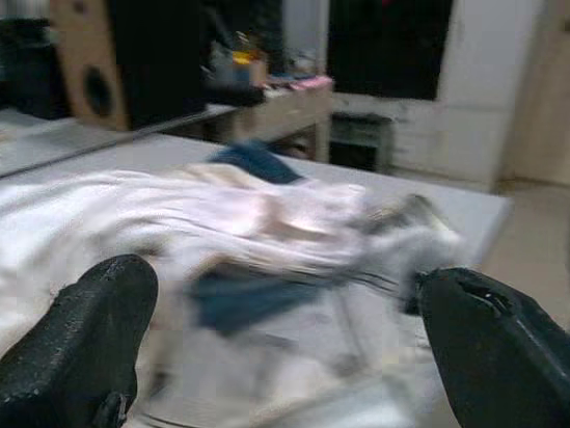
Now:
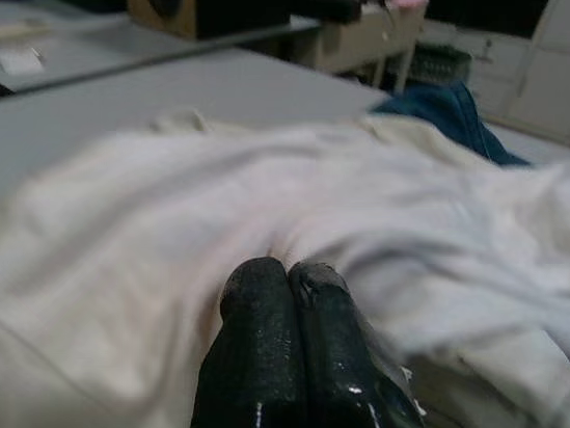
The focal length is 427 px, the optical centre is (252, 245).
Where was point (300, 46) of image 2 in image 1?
[220, 126]
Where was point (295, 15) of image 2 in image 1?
[212, 103]
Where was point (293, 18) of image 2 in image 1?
[211, 106]
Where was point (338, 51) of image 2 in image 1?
[256, 127]
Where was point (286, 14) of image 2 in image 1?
[204, 103]
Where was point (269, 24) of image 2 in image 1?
[188, 113]
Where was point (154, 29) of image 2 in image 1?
[94, 127]
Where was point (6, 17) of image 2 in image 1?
out of view
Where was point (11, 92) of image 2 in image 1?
out of view
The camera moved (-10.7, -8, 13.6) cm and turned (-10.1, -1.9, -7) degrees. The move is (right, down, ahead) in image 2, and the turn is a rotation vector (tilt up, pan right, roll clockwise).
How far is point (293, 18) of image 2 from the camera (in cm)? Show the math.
In image 1: (211, 106)
Lens distortion: small
Without the rotation = (211, 106) rotated by (10.1, 1.9, 7) degrees = (246, 14)
Parallax in x = 246 - 293 = -47 px
Pixels from centre = 246 - 252 = -6 px
Depth = (focal length * move right - pixels from centre * move ahead) / parallax = (427 * (-10.7) - (-6) * 13.6) / (-47) = (-4568.9 - (-81.6)) / (-47) = -4487.3 / (-47) = 95.5 cm
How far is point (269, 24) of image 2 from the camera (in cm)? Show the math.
In image 1: (188, 113)
Lens distortion: small
Without the rotation = (188, 113) rotated by (10.1, 1.9, 7) degrees = (221, 19)
Parallax in x = 221 - 269 = -48 px
Pixels from centre = 221 - 252 = -31 px
Depth = (focal length * move right - pixels from centre * move ahead) / parallax = (427 * (-10.7) - (-31) * 13.6) / (-48) = (-4568.9 - (-421.6)) / (-48) = -4147.3 / (-48) = 86.4 cm
